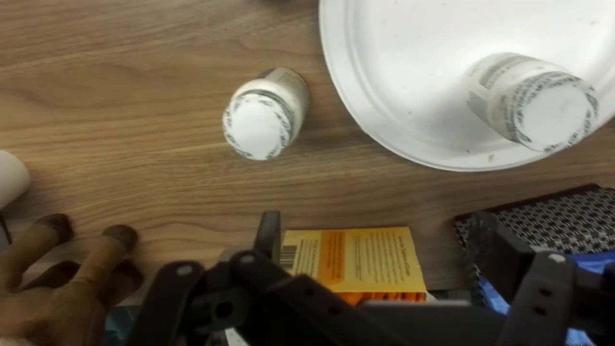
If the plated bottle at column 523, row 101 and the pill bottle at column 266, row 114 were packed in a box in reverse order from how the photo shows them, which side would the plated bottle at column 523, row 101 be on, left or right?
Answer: left
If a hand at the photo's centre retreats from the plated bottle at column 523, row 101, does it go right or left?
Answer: left
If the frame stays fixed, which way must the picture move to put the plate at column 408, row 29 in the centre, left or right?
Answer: left
